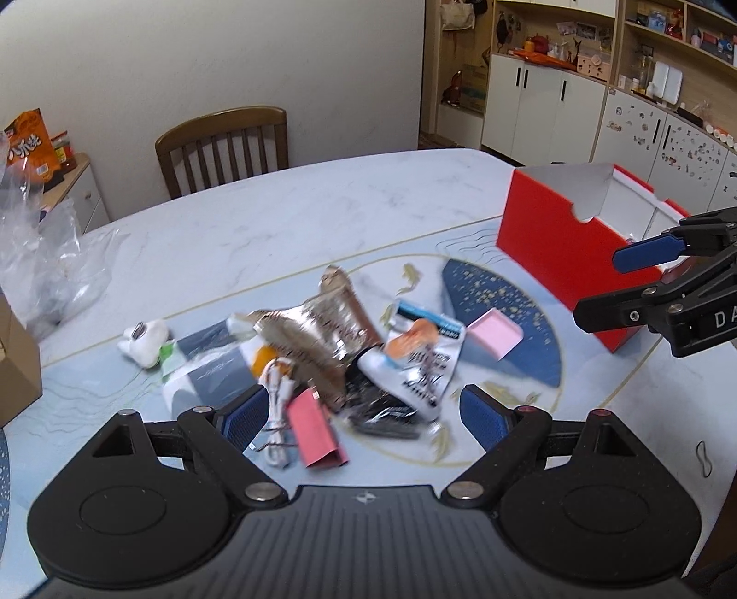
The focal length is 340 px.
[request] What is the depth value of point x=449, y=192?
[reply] 0.528 metres.
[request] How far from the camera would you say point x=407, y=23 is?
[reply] 0.981 metres.
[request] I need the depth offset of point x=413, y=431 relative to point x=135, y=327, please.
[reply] -0.044 metres.
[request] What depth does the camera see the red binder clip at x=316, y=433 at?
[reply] 0.211 metres.
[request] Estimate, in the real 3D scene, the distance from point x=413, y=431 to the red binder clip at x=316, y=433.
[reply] 0.072 metres.
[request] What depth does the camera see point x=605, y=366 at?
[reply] 0.279 metres.
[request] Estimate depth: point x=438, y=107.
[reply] 2.736 metres.
